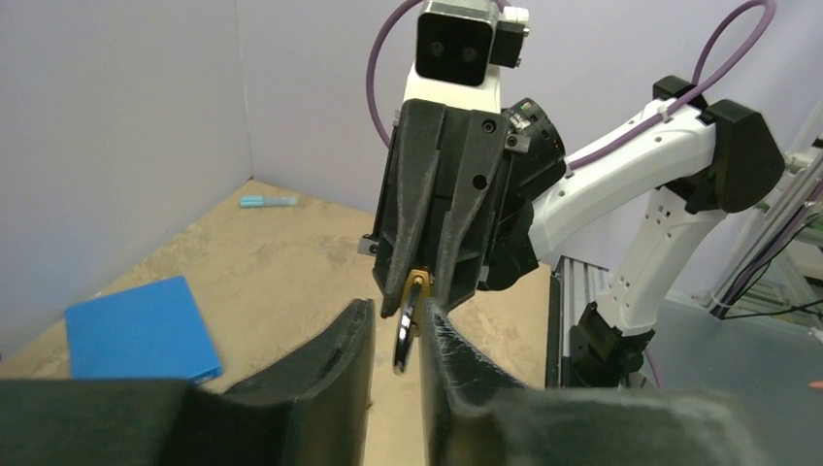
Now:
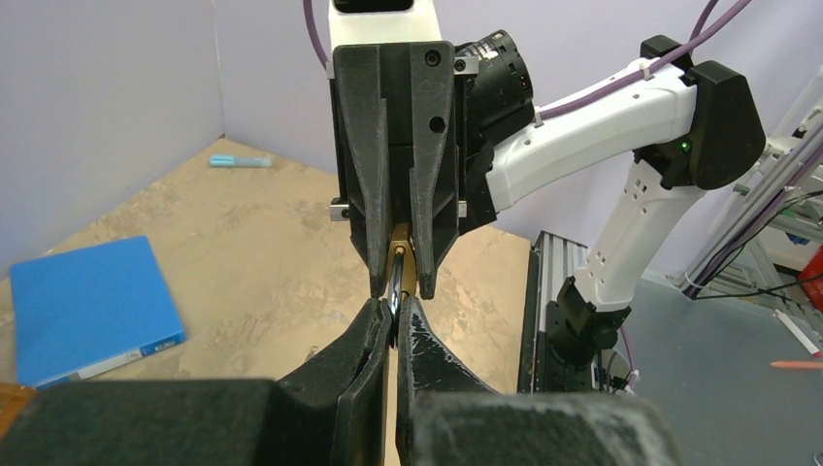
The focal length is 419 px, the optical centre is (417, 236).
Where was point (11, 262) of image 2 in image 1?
[66, 305]
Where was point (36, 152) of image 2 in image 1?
[89, 204]
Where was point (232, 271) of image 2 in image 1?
[263, 306]
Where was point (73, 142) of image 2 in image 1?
[120, 192]
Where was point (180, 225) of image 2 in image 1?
[214, 264]
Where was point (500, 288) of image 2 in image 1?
[522, 315]
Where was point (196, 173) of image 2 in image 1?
[228, 214]
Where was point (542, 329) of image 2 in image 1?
[566, 354]
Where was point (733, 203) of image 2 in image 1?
[754, 220]
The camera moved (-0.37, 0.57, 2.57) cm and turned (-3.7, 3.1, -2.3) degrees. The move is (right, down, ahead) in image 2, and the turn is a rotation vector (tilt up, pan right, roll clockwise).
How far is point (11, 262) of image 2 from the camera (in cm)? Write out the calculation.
Same point in image 1: (66, 305)
Lens distortion: small
Without the rotation = (66, 305) rotated by (3.7, -3.1, 2.3) degrees = (26, 265)
Shift in x = 26 − 11 = 15 px
Pixels from centre = 26 − 417 = -391 px
Depth = (focal length × move right − pixels from centre × move ahead) / shift = (419 × (-0.37) − (-391) × 2.57) / 15 = (-155.03 − (-1004.87)) / 15 = 849.84 / 15 = 56.7 cm
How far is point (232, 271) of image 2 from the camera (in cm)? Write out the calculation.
Same point in image 1: (263, 306)
Lens distortion: small
Without the rotation = (263, 306) rotated by (3.7, -3.1, 2.3) degrees = (236, 273)
Shift in x = 236 − 232 = 4 px, too small to triangulate
Depth by eye ≈ 64.2 cm
